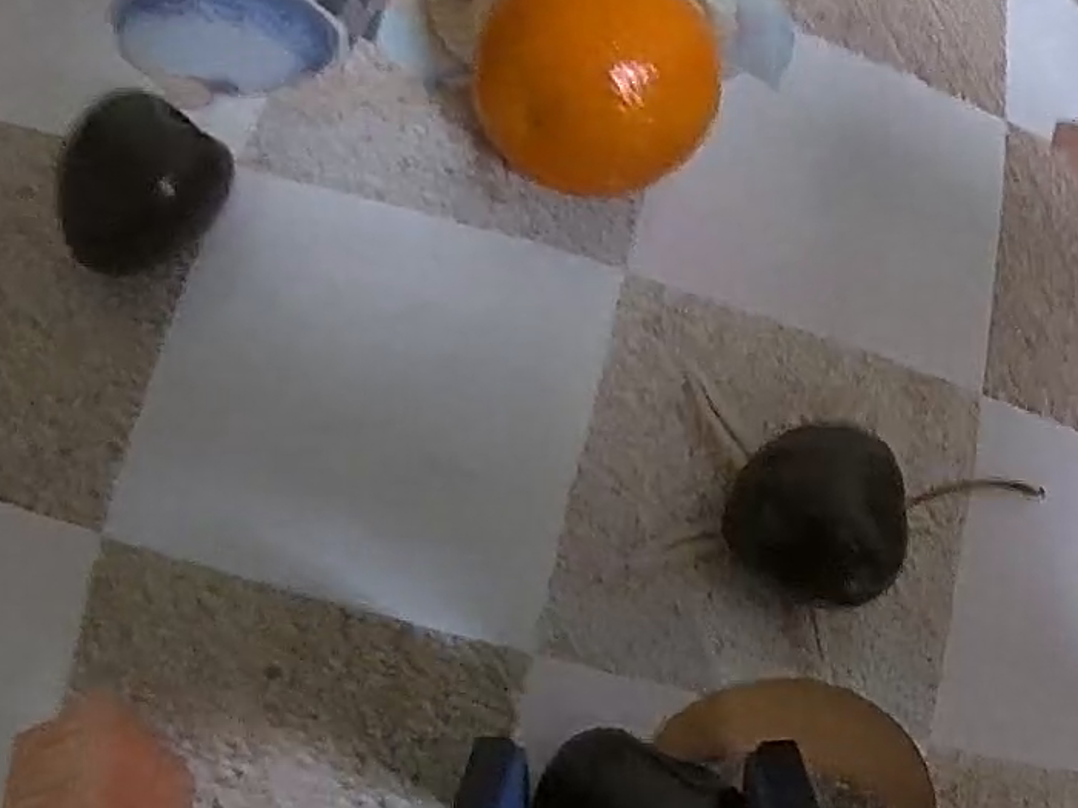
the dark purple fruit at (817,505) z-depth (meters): 0.130
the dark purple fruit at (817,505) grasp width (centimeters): 2.7
